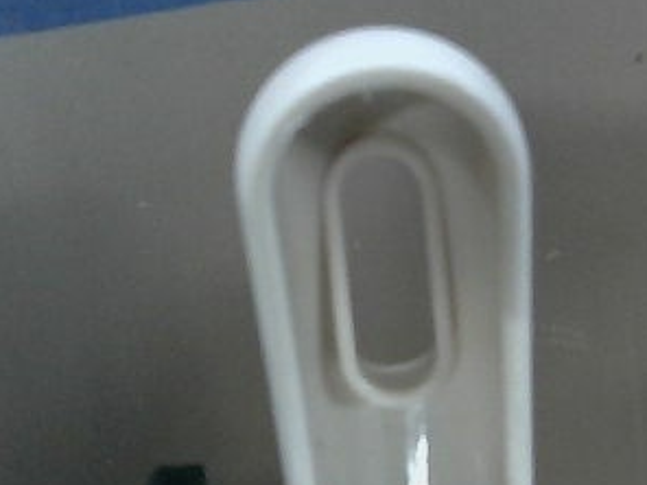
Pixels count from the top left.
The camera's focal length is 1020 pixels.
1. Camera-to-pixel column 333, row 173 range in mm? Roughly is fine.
198
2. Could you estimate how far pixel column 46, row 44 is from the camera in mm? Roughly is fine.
201
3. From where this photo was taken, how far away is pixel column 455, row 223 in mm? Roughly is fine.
202
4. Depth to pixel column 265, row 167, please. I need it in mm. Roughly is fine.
198
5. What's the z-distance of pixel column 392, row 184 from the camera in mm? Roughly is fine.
204
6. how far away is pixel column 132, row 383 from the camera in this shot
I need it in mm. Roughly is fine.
213
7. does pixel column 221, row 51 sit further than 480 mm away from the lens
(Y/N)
N.
